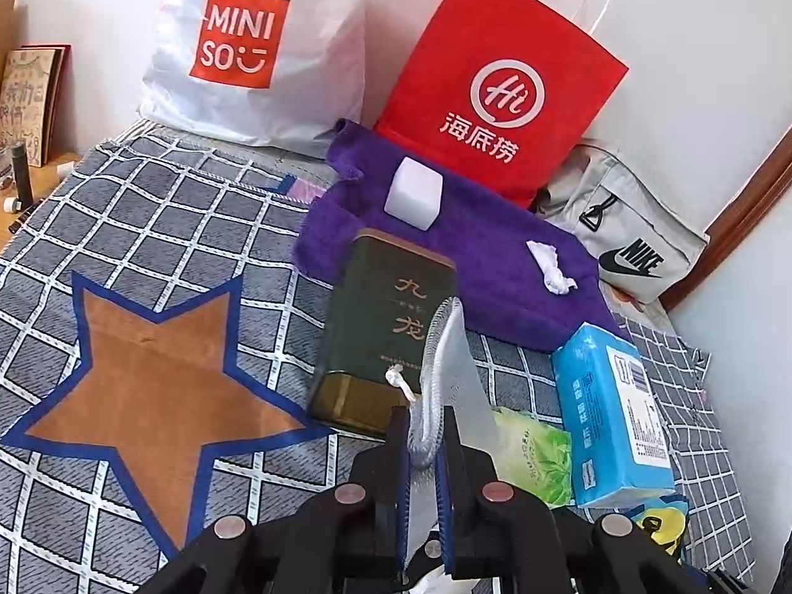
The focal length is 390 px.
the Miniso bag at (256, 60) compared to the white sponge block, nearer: The Miniso bag.
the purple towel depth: 17.7 inches.
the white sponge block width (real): 2.1 inches.
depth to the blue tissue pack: 10.6 inches.
